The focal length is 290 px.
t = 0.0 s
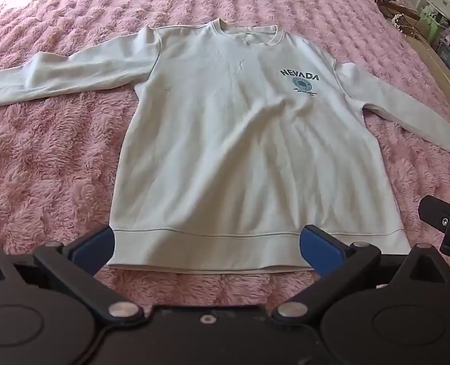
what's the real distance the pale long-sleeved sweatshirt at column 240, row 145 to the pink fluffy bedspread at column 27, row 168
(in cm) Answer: approx 32.5cm
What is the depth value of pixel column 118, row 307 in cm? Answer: I'd say 6.3cm.
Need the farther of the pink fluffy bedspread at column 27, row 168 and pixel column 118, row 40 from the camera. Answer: Pixel column 118, row 40 is further away.
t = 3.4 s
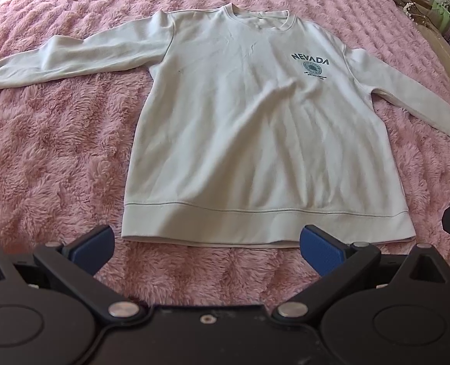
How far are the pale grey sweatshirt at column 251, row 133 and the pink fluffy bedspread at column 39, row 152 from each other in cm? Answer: Around 33.2cm.
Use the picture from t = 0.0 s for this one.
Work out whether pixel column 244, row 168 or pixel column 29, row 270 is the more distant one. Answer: Pixel column 244, row 168 sits farther back.
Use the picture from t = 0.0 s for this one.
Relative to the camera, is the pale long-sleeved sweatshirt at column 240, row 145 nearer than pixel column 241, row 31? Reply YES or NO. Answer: YES
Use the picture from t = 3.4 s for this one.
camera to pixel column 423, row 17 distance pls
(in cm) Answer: About 108.3cm.
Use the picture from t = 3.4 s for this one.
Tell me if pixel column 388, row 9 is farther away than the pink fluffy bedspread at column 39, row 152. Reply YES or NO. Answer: YES
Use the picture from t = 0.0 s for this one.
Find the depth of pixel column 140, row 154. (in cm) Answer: I'd estimate 40.5cm.
